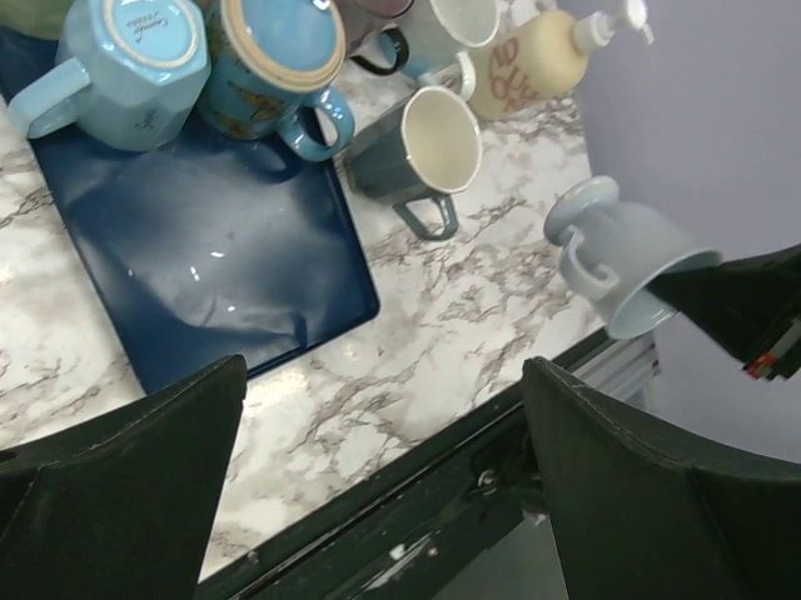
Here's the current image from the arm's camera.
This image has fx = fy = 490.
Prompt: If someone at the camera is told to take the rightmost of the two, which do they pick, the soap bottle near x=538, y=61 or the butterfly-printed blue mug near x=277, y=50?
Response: The soap bottle.

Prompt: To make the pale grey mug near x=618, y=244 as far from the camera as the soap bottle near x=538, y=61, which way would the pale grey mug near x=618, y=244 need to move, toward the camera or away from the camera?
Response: Away from the camera.

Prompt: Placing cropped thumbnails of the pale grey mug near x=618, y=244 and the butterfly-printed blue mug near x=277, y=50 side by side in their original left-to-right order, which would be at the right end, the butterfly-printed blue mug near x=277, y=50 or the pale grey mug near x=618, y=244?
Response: The pale grey mug.

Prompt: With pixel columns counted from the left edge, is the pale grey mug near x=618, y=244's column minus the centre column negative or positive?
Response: Positive.

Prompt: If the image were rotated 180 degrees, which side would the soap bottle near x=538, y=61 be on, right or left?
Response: Left.

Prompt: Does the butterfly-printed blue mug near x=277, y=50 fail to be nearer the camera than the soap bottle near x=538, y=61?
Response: No.

